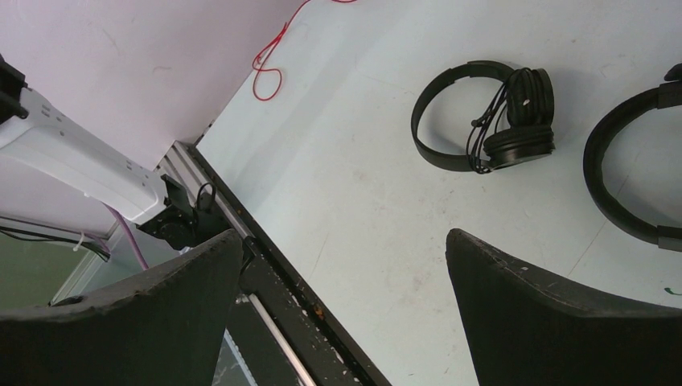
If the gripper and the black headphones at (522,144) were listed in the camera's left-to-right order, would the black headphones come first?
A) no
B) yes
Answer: A
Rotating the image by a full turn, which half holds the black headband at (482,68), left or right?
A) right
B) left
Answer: A
